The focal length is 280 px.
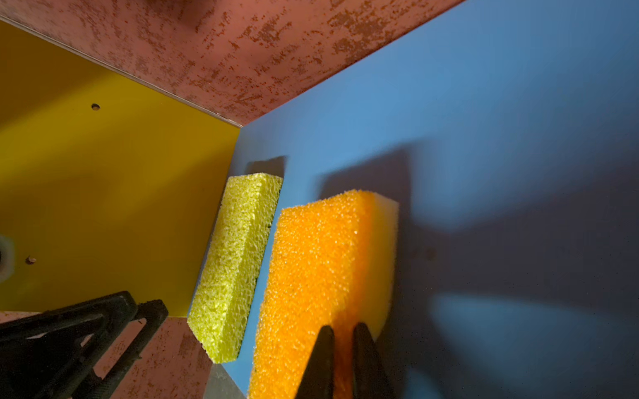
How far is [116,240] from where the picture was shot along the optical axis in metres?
0.273

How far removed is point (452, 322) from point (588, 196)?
52 millimetres

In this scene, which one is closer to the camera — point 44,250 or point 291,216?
point 291,216

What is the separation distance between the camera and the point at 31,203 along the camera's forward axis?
0.792 feet

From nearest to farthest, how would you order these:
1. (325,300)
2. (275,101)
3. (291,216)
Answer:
(325,300) → (291,216) → (275,101)

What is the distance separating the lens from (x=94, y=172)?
0.866 feet

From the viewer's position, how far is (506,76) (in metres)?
0.095

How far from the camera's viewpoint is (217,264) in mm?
229

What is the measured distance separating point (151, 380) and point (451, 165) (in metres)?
0.685

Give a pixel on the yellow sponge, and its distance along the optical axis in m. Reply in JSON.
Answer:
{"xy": [240, 259], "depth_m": 0.197}

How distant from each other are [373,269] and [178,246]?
0.264m

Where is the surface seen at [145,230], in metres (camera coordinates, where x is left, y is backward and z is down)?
(0.168, -0.286, 0.027)

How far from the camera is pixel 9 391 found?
0.521 feet

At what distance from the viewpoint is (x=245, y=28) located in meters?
0.283

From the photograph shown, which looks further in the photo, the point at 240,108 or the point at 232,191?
the point at 240,108

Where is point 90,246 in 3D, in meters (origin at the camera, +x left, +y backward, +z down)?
(0.201, -0.262, 0.038)

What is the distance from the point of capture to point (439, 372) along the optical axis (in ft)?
0.297

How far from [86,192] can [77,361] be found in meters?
0.149
